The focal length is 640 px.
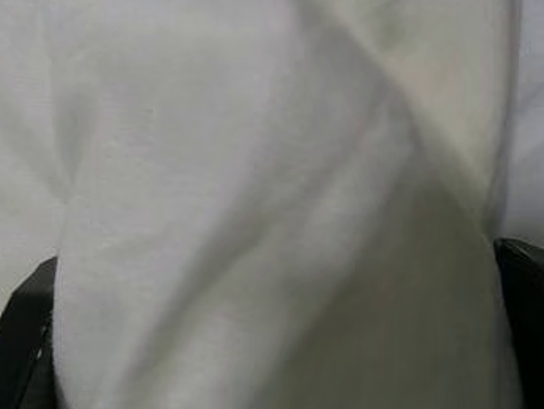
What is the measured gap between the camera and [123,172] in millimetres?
80

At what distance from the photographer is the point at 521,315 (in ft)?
0.31

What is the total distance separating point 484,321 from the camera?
9.1 cm

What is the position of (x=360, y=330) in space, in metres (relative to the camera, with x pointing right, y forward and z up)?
(0.010, 0.077, -0.015)

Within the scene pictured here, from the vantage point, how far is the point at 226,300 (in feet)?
0.23

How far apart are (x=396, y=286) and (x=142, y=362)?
3.2cm

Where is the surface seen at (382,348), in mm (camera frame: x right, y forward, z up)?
(13, 78, -17)

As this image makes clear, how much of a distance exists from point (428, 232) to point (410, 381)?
0.063 ft

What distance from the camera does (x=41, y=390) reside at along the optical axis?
0.07 metres

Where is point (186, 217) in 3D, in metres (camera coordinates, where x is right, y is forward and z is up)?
(-0.010, 0.075, -0.001)

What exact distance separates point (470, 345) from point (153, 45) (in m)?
0.06

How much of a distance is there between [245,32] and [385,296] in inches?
1.54

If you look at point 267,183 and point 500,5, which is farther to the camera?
point 500,5

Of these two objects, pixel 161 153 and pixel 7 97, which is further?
pixel 7 97

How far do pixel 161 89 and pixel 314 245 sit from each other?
0.096 ft

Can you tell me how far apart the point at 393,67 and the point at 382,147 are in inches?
0.78

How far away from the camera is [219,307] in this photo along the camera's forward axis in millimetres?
71

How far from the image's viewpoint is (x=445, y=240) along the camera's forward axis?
0.09m

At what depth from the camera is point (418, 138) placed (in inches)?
3.60

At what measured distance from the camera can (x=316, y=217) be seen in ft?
0.25
